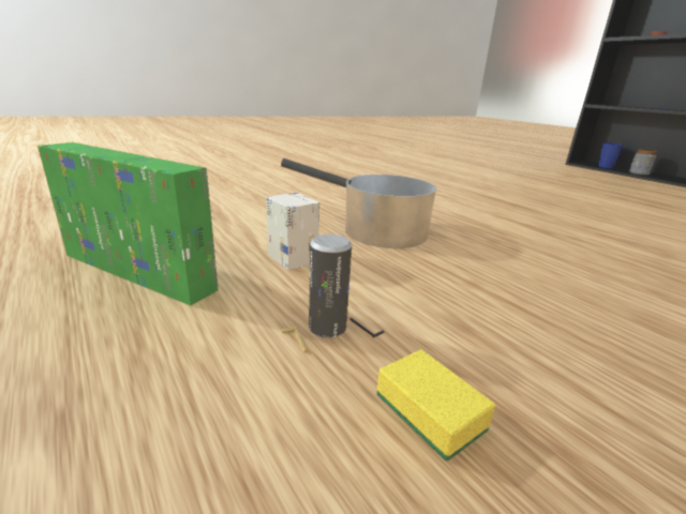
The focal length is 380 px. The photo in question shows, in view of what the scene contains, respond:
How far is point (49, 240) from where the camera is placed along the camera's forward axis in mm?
765

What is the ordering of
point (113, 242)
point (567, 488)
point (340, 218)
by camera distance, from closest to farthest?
point (567, 488) → point (113, 242) → point (340, 218)

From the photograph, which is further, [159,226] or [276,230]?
[276,230]

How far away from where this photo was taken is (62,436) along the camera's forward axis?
360 millimetres

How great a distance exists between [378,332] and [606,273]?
527 mm

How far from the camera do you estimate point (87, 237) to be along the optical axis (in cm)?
64.7

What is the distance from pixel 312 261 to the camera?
480mm

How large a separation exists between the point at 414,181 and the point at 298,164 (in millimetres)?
280

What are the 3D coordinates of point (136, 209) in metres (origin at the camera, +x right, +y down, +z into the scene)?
(-0.298, -0.069, 0.554)

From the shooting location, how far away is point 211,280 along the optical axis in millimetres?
600

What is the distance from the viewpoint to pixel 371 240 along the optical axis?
32.27 inches

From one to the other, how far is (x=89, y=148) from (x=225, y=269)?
29.0 centimetres

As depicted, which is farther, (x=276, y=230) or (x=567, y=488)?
(x=276, y=230)

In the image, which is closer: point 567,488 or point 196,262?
point 567,488

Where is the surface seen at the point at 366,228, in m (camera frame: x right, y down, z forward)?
(0.049, -0.060, 0.816)

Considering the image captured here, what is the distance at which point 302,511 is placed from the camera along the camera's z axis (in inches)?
12.17

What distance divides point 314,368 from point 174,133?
216.6cm

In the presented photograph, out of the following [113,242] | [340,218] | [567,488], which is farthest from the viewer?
[340,218]

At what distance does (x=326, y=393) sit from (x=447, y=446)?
0.14 m

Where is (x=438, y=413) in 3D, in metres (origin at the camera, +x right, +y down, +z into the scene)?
(0.090, 0.148, 0.361)

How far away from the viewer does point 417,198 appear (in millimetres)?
780

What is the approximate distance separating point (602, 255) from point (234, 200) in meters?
0.92

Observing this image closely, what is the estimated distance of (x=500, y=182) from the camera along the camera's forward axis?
146.7 centimetres
